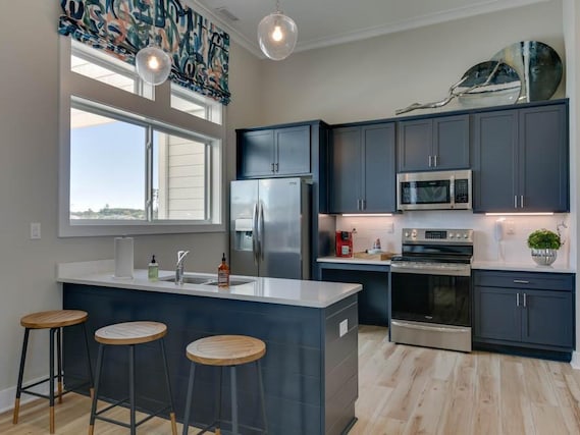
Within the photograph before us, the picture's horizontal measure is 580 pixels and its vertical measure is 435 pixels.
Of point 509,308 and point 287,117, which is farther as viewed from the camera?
point 287,117

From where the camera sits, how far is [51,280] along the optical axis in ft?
9.57

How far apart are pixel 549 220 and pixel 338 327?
3104mm

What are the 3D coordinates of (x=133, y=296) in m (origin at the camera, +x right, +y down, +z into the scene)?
(-1.06, 0.54, 2.71)

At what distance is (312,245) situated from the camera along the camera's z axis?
470 centimetres

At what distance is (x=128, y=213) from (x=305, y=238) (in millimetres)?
1906

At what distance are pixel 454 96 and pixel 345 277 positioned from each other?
243 centimetres

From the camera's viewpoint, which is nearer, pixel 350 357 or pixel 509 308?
pixel 350 357

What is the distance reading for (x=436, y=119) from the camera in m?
4.40

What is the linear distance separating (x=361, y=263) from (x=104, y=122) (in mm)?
2921

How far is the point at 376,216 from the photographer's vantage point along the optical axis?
5.00 meters

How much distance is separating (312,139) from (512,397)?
3.15 m

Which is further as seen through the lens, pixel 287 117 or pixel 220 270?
pixel 287 117

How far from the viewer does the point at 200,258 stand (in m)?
4.42

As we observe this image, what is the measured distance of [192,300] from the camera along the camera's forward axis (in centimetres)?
251

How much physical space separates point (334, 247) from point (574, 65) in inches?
118

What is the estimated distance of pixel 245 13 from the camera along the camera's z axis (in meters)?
4.59

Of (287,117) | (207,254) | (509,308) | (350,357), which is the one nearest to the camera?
(350,357)

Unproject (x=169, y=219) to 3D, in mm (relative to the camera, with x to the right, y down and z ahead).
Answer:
(-1253, 21, 4177)

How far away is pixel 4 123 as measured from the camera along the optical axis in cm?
265

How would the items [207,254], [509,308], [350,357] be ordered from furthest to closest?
[207,254], [509,308], [350,357]

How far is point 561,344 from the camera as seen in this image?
3.67m

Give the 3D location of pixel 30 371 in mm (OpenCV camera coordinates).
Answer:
(-1830, 1083, 2793)
